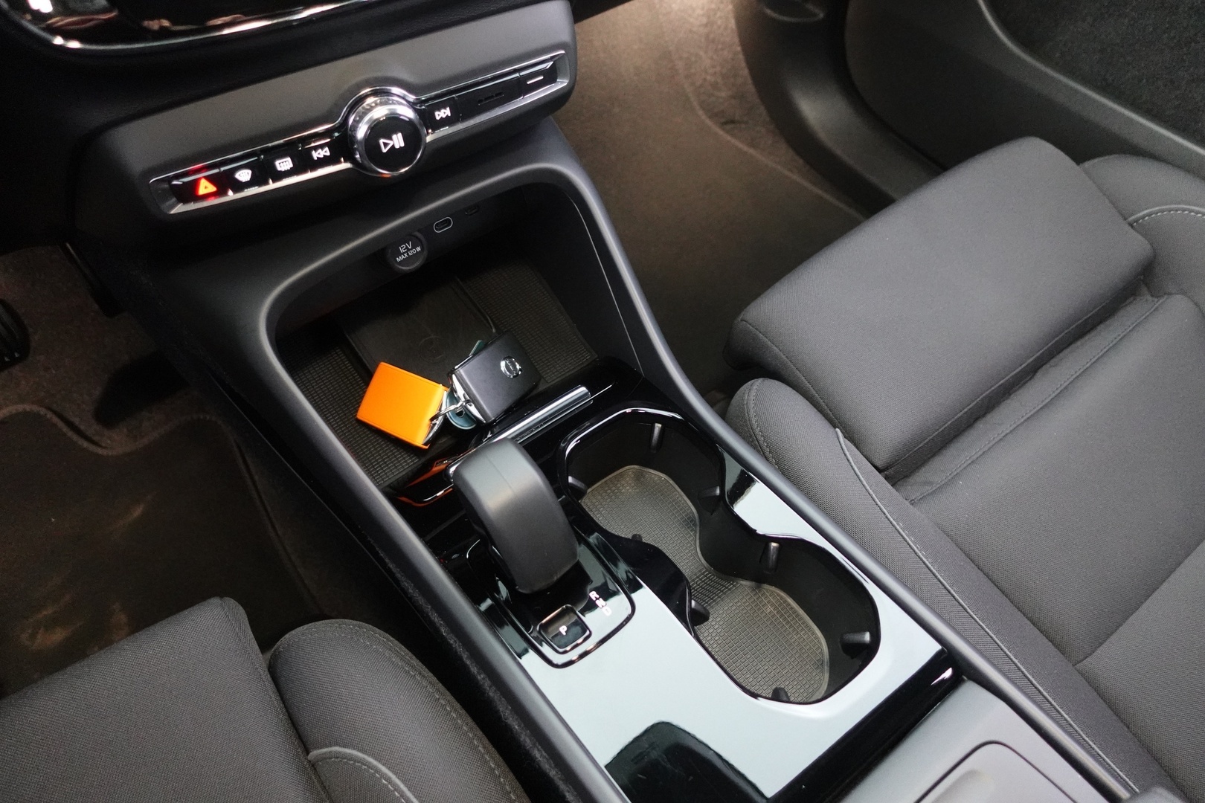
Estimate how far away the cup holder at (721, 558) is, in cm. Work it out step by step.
Edges: (586, 427), (844, 685)
Real size ≈ 20.8 cm
Size in pixels = √((844 − 586)² + (685 − 427)²) = 365 px
Focal length ≈ 800 px
Distance from the camera = focal length × real size ÷ size in pixels = 800 × 20.8 ÷ 365 = 45.6 cm
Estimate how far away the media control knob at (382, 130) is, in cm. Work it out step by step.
Edges: (387, 94), (387, 176)
Real size ≈ 4.3 cm
Size in pixels = 176 − 94 = 82 px
Distance from the camera = focal length × real size ÷ size in pixels = 800 × 4.3 ÷ 82 = 42.0 cm
